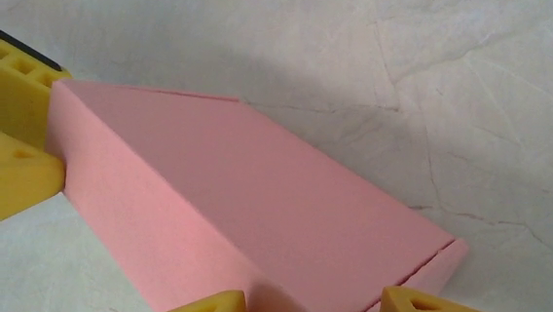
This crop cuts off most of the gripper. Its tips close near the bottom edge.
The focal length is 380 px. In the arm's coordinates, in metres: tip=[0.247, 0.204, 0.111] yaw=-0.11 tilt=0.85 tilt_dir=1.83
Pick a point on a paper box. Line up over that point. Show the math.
Paper box: pixel (235, 195)
Going straight down, the gripper lands at: (313, 310)
Offset right in the picture ≈ -0.030 m
Offset up in the picture ≈ 0.033 m
Picture right, in the arm's axes = (cos(yaw), sin(yaw)) = (cos(-0.11), sin(-0.11)) = (0.994, -0.110)
Picture up, in the arm's axes = (-sin(yaw), cos(yaw)) = (0.110, 0.994)
Move = offset right · picture right + offset up · picture up = -0.030 · (0.994, -0.110) + 0.033 · (0.110, 0.994) = (-0.026, 0.036) m
New position = tip + move = (0.247, 0.204) + (-0.026, 0.036) = (0.221, 0.240) m
Distance to move = √((-0.026)² + 0.036²) = 0.044 m
Already lined up (within 0.02 m)? 0.044 ≥ 0.02, so no
